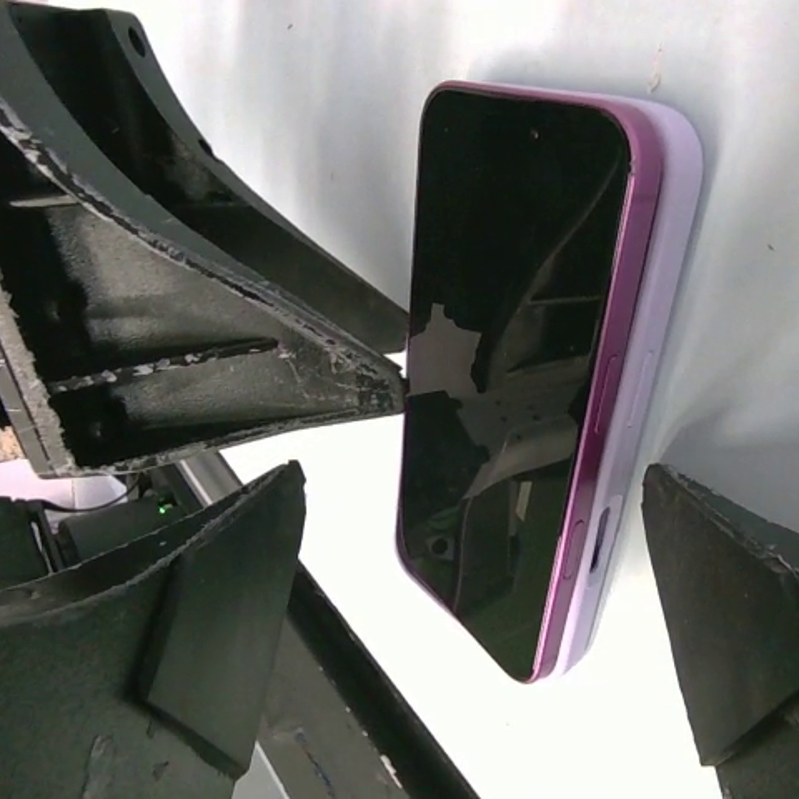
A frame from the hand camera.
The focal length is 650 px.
<question>To get my fingers lined up with the phone near column 543, row 270, which way and how far do I move sideways? Measure in m.</question>
<answer>0.015 to the right</answer>
<question>From the tips of the fingers, how far forward along the approach axis is the phone near column 543, row 270? Measure in m. Number only.</question>
<answer>0.029</answer>
